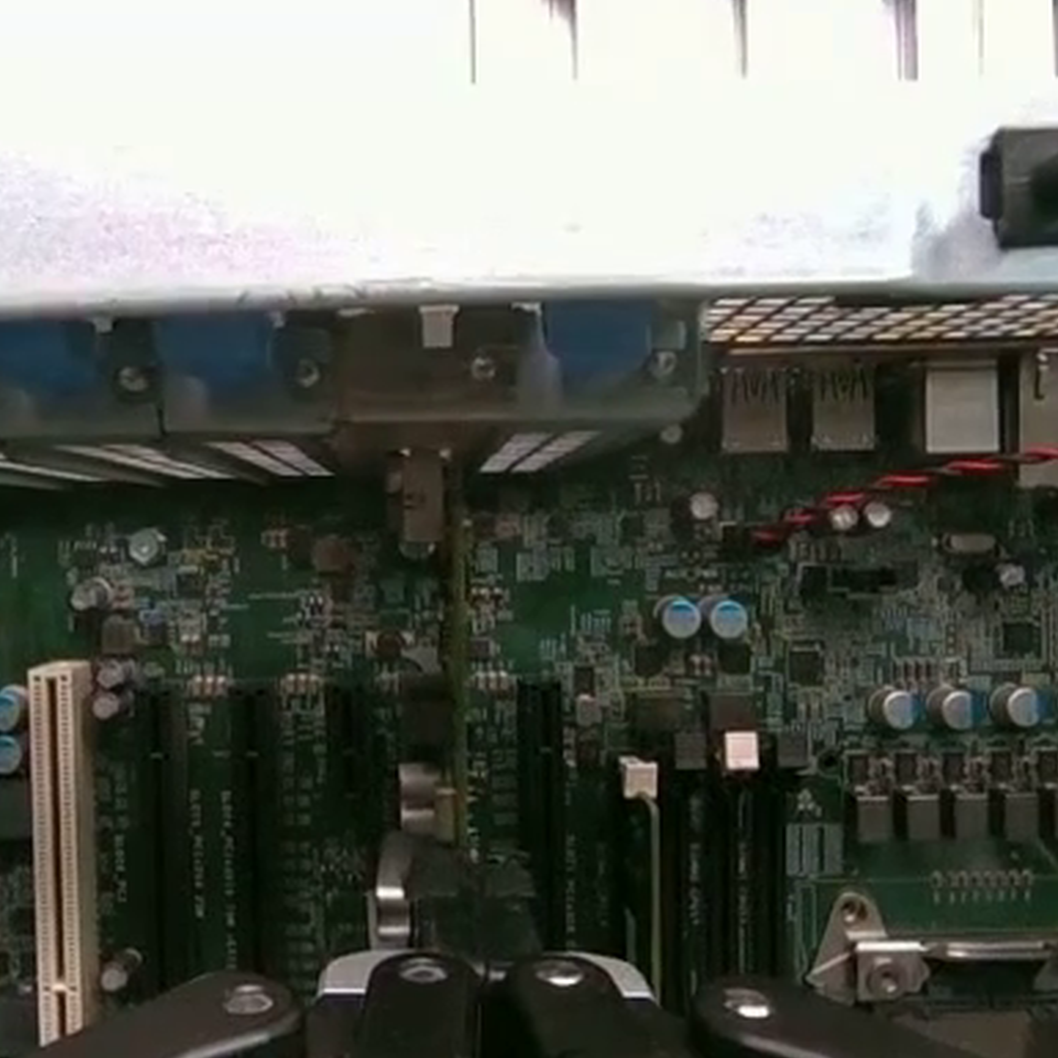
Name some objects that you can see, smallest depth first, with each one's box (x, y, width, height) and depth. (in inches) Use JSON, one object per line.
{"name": "white expansion slot", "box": [27, 660, 72, 384], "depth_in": 8.8}
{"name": "blue capacitor", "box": [701, 596, 49, 44], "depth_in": 8.9}
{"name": "blue capacitor", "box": [654, 596, 47, 44], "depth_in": 8.9}
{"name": "black expansion slot", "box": [517, 682, 52, 266], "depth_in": 8.9}
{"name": "black expansion slot", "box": [745, 772, 52, 204], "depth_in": 9.0}
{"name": "black expansion slot", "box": [137, 687, 61, 302], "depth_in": 9.0}
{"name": "black expansion slot", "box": [324, 684, 61, 165], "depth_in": 9.2}
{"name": "black expansion slot", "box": [228, 684, 55, 292], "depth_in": 9.2}

